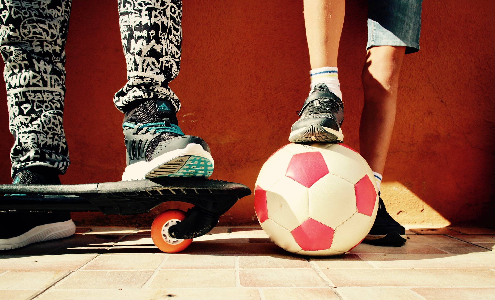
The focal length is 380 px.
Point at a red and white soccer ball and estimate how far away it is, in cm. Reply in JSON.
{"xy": [315, 198], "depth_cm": 64.4}
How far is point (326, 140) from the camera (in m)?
0.68
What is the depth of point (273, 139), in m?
1.02
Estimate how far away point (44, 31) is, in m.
0.76
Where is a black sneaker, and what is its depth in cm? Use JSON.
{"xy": [162, 145], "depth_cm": 62.0}
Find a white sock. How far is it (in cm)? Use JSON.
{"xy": [327, 79], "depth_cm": 74.9}
